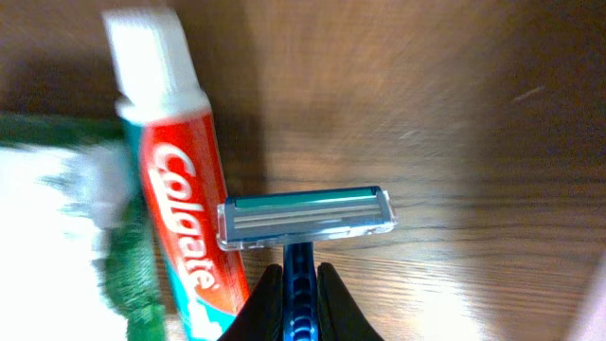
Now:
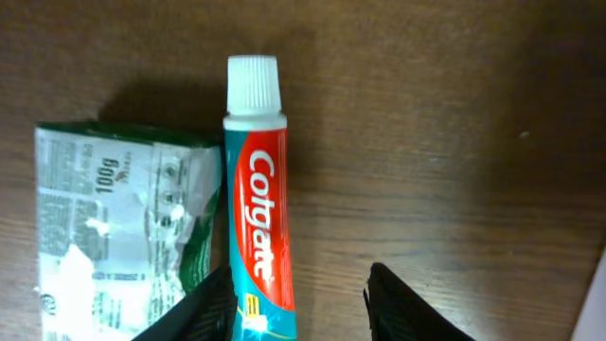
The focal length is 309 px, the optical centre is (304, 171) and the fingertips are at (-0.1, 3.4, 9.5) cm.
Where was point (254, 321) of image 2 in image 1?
[204, 329]
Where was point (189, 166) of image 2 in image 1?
[82, 171]
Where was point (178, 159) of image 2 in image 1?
[63, 164]
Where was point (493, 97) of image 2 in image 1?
[485, 45]
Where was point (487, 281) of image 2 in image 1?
[479, 270]
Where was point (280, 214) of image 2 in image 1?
[211, 217]
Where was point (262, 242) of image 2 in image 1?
[194, 250]
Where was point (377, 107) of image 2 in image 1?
[330, 69]
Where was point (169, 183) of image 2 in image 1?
[60, 193]
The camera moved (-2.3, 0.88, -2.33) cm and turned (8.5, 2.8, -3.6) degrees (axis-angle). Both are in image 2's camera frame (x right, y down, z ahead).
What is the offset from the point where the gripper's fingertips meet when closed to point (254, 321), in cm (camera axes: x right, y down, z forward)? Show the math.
Same point in image 1: (204, 329)
Lens distortion: small
Without the rotation = (204, 329) rotated by (-8.5, -2.8, 3.6) degrees = (164, 388)
Disparity in x = 164 − 254 = -90 px
Pixels from centre = 164 − 304 = -140 px
Depth = (focal length × move right − pixels from centre × move ahead) / disparity = (309 × (-2.3) − (-140) × (-2.33)) / (-90) = (-710.7 − 326.2) / (-90) = -1036.9 / (-90) = 11.5 cm
Right of the camera = (x − centre x) × depth / focal length = (254 − 304) × 11.5 / 309 = -1.9 cm
Down from the camera = (y − centre y) × depth / focal length = (321 − 171) × 11.5 / 309 = 5.6 cm
From the fingertips = (right, down, depth) − fingertips = (-1.9, 5.6, 11.5) − (-0.1, 3.4, 9.5) = (-1.8, 2.2, 2.0) cm
Between the fingers? no
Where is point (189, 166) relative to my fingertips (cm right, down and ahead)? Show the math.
Same point in image 1: (82, 171)
Lens distortion: small
Without the rotation = (82, 171) rotated by (-8.5, -2.8, 3.6) degrees = (55, 203)
Disparity in x = 55 − 189 = -134 px
Pixels from centre = 55 − 304 = -249 px
Depth = (focal length × move right − pixels from centre × move ahead) / disparity = (309 × (-2.3) − (-249) × (-2.33)) / (-134) = (-710.7 − 580.17) / (-134) = -1290.87 / (-134) = 9.6 cm
Right of the camera = (x − centre x) × depth / focal length = (189 − 304) × 9.6 / 309 = -3.6 cm
Down from the camera = (y − centre y) × depth / focal length = (166 − 171) × 9.6 / 309 = -0.2 cm
From the fingertips = (right, down, depth) − fingertips = (-3.6, -0.2, 9.6) − (-0.1, 3.4, 9.5) = (-3.5, -3.6, 0.1) cm
Between the fingers? no
